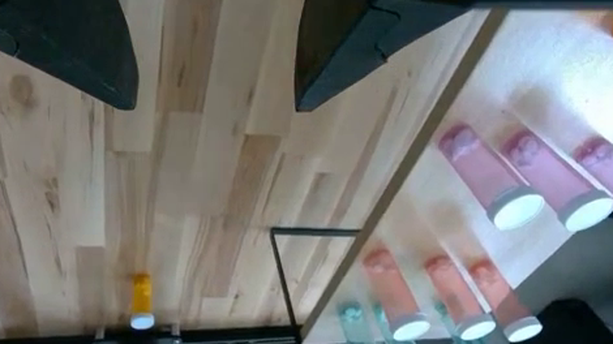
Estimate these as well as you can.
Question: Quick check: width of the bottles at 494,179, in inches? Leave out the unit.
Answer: 0.9

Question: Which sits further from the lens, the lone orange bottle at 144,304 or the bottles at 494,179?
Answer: lone orange bottle

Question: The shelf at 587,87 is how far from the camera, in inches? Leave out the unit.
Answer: 9.5

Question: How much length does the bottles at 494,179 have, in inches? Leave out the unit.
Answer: 2.5

